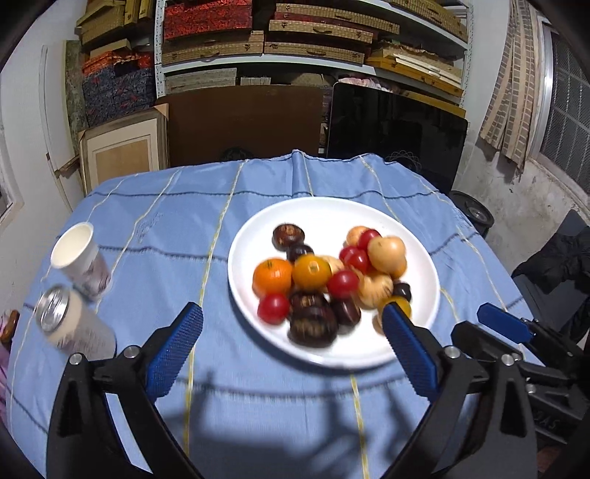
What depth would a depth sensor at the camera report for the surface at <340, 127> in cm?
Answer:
106.2 cm
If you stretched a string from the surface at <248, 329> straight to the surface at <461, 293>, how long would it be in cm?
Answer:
28.0 cm
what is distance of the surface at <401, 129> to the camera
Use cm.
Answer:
106.5 cm
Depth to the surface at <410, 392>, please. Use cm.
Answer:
17.2 cm
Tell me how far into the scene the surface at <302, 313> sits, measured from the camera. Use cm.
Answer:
19.3 cm
